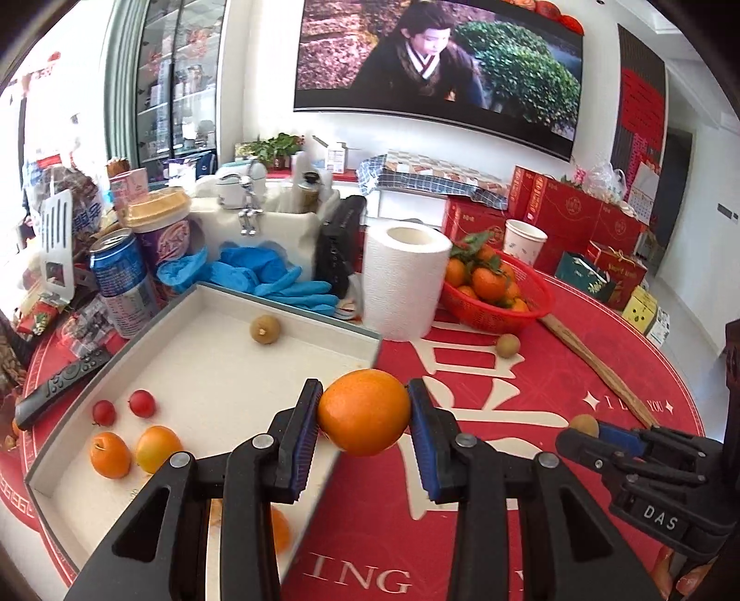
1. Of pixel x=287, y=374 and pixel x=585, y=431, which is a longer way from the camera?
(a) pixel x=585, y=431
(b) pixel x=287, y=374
b
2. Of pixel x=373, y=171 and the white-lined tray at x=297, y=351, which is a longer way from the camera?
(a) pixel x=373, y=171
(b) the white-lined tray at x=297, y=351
a
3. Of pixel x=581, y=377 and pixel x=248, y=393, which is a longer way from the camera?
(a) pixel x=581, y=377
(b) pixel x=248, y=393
a
